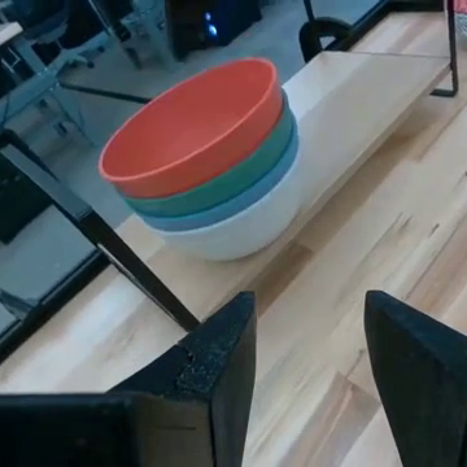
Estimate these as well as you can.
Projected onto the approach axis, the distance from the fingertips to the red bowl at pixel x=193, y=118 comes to 32.6 centimetres.
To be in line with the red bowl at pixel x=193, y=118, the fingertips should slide 8.7 centimetres left.
